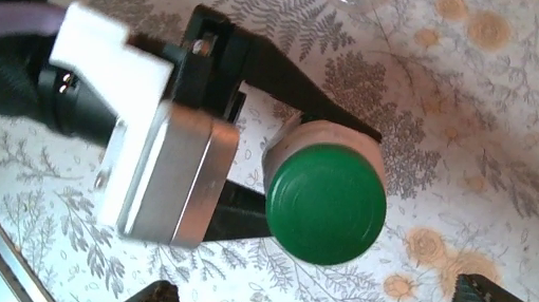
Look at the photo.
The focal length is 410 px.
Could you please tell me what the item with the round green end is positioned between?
The gripper's black fingers
relative position of the green cap at 326,204 wrt fingertips in gripper coords
In inches, please.
right: 0.1 / up: 0.0 / forward: 1.5
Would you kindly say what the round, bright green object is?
It looks like a green cap or lid on a container.
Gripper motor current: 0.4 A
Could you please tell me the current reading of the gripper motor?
0.4 A
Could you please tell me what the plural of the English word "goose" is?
The plural of "goose" is "geese".
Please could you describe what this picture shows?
A black, white and silver robotic gripper is holding an item with a round green top above a pale surface with a leafy plant pattern.
